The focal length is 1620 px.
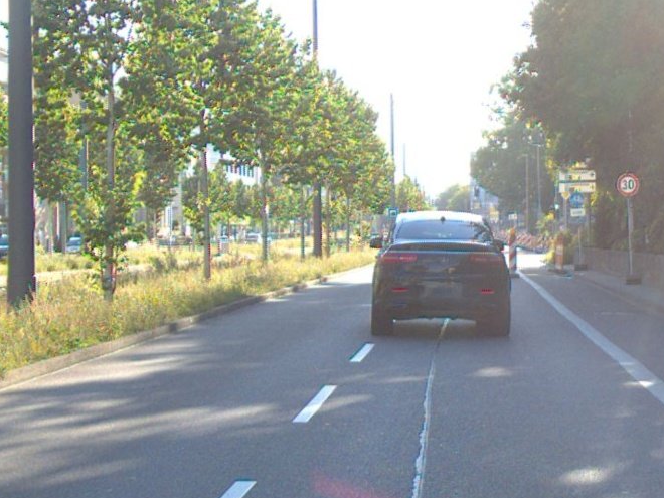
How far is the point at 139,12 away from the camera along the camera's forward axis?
86.4 feet

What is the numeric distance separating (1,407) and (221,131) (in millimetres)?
22159

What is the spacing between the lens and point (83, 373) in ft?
57.4

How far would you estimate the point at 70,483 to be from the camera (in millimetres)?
9954

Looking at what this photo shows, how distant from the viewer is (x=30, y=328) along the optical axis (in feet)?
62.9

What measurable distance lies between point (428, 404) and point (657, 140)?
2800cm

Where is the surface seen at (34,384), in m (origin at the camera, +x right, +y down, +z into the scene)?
(-2.87, 1.26, 16.26)

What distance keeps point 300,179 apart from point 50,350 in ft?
126

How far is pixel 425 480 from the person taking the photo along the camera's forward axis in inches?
392

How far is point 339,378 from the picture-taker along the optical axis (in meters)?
16.7

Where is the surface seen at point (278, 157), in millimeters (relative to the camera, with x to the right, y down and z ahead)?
(-1508, -2509, 46964)

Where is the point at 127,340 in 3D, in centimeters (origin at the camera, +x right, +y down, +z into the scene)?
(-256, 110, 2091)

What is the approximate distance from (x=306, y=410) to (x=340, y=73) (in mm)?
53809

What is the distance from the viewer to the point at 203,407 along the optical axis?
45.8 ft

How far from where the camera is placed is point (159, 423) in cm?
1288

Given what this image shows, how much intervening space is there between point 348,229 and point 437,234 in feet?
179

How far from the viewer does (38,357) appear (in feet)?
58.9
